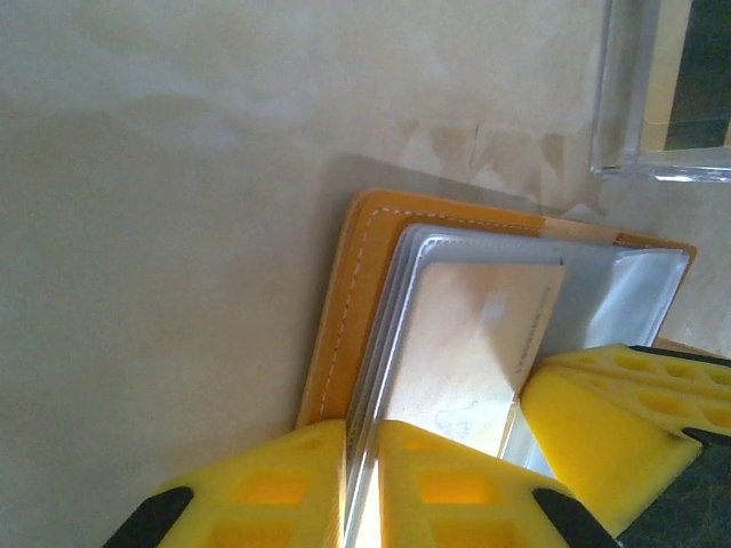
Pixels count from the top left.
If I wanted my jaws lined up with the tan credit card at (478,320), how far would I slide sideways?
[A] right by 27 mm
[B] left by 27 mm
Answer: [A] right by 27 mm
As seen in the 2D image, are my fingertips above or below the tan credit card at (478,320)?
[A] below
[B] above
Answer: [A] below
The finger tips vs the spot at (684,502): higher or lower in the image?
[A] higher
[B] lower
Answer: [A] higher
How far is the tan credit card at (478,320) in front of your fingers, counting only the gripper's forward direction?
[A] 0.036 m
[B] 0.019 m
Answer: [B] 0.019 m
